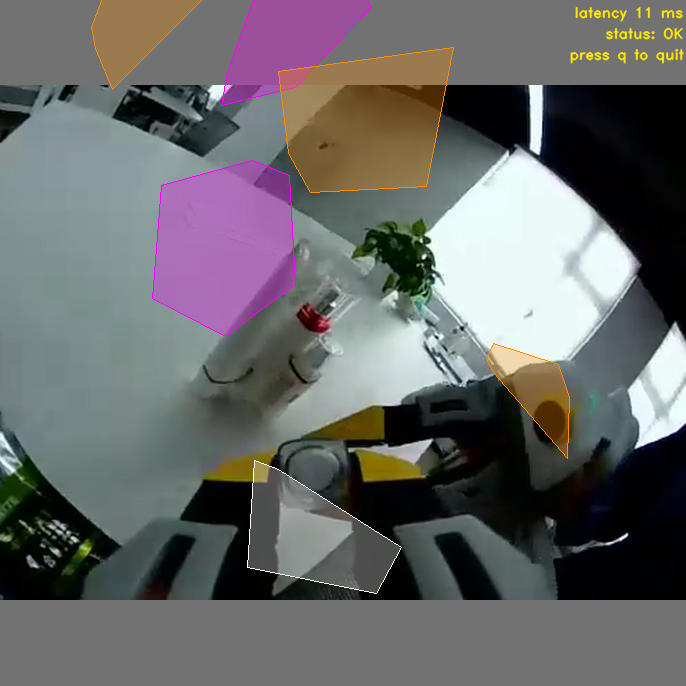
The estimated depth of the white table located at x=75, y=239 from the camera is 0.225 m.
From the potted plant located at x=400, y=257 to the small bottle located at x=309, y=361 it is 0.997 m.
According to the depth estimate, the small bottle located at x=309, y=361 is 0.264 m from the camera.
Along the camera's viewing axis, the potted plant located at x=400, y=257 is 1.153 m out.
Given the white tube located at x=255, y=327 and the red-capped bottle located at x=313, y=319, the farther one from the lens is the red-capped bottle.
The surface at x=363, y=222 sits 2.863 m from the camera.
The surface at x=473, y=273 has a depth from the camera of 2.371 m.
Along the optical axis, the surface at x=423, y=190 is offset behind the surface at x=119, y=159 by 2.165 m.
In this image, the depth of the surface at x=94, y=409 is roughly 0.163 m.
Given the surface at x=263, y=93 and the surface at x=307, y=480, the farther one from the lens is the surface at x=263, y=93.
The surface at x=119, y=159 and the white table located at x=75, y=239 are 0.367 m apart.
